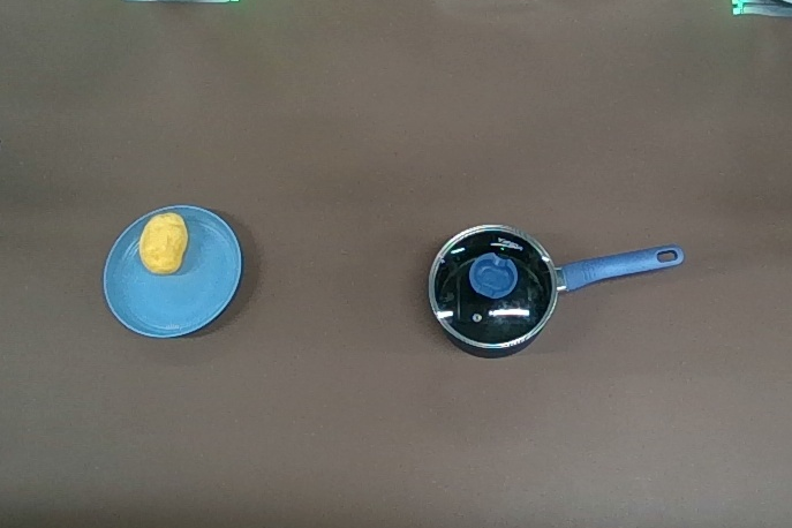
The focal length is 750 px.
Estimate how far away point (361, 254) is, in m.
1.113
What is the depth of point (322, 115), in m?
1.188
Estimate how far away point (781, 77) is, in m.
1.207
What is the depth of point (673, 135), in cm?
117.5
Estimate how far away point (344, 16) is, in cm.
124.6
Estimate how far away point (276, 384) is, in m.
1.049
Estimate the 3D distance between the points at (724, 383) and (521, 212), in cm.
37.9
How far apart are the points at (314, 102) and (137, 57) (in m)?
0.300
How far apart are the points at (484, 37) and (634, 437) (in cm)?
66.3
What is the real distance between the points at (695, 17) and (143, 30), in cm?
90.9
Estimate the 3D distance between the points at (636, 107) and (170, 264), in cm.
74.1
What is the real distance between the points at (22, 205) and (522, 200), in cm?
75.6
